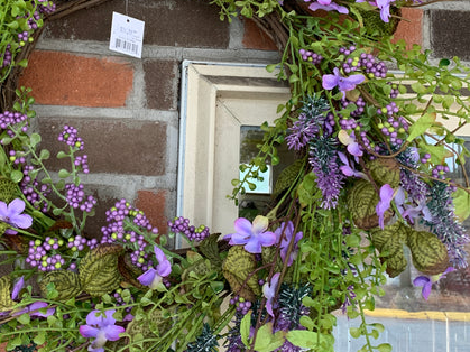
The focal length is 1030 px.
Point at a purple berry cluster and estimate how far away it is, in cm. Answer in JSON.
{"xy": [126, 234], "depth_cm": 108.3}
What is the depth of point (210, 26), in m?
1.233
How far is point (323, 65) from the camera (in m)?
1.125
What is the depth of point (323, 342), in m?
0.974
